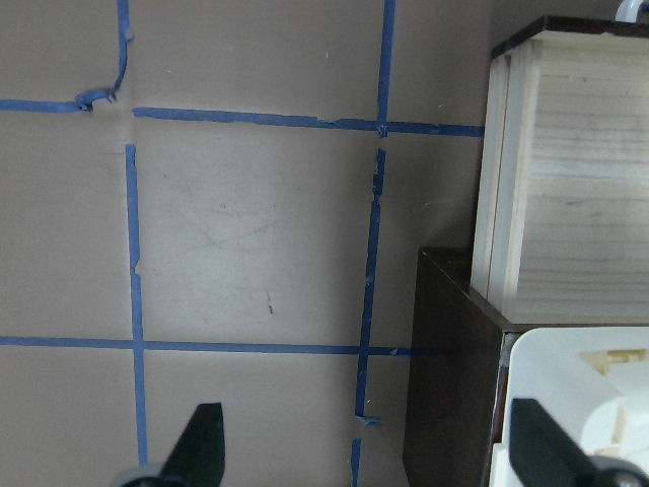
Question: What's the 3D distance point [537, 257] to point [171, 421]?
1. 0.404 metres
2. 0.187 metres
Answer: 1

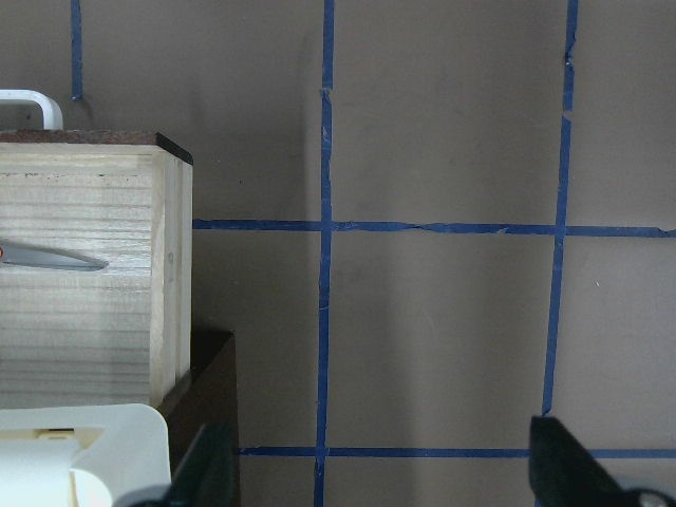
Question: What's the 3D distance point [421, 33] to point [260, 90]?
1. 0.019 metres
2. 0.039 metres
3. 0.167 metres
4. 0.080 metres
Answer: 3

